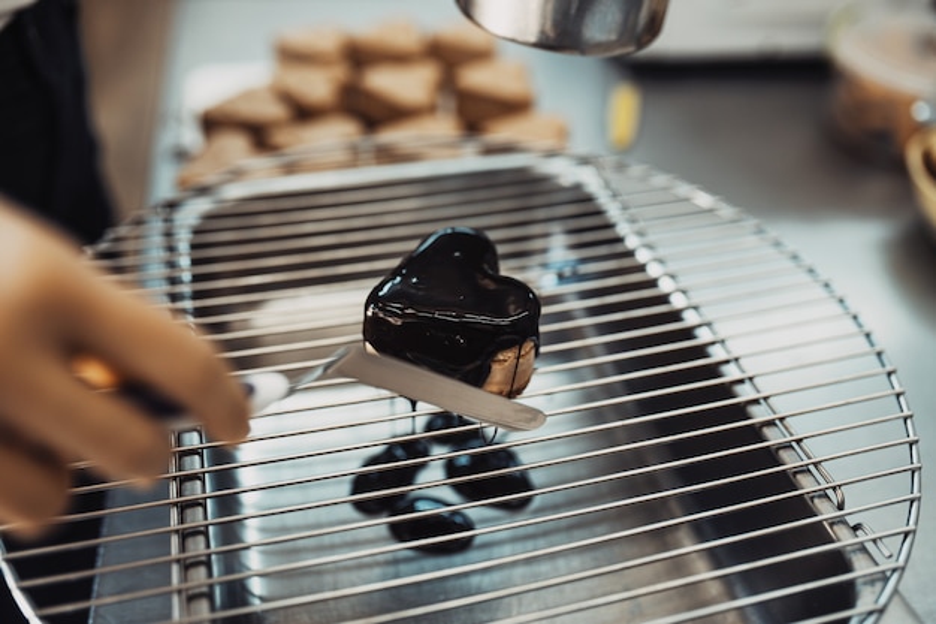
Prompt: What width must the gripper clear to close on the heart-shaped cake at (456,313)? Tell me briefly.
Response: Looks like 65mm.

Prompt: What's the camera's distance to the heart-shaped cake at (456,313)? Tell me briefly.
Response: About 565mm.

